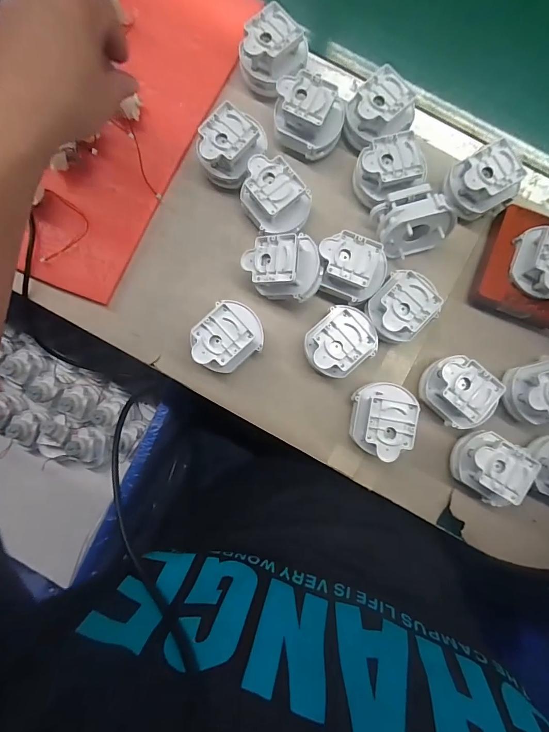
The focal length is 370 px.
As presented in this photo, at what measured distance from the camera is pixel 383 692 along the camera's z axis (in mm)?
200

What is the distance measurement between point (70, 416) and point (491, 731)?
0.66 m

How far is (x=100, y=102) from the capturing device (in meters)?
0.27

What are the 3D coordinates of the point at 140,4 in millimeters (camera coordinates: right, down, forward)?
(-142, -382, 386)

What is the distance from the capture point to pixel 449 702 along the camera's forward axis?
0.644 ft

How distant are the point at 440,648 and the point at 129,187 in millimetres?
478

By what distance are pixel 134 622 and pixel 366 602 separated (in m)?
0.15

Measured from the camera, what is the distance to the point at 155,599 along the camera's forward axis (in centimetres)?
22.6

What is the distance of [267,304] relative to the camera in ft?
1.27

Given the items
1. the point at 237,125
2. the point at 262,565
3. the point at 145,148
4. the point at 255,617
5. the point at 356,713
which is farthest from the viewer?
the point at 145,148

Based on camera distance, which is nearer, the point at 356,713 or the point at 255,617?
the point at 356,713

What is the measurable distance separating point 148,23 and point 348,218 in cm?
29.5

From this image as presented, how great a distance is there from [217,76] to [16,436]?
2.049ft

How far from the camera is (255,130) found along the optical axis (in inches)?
13.86

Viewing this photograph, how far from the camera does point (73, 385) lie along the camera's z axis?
0.66 metres

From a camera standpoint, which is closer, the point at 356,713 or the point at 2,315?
the point at 356,713

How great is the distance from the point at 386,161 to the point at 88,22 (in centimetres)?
25.7

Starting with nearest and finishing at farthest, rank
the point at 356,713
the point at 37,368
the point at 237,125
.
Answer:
the point at 356,713 → the point at 237,125 → the point at 37,368

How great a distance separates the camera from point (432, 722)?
18.6 cm

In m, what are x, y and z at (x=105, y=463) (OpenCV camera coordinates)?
(-0.309, 0.178, 0.666)

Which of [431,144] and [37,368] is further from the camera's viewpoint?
[37,368]

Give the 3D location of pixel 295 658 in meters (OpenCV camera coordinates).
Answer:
(0.011, 0.160, 0.199)

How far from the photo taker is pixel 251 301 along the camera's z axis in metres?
0.39
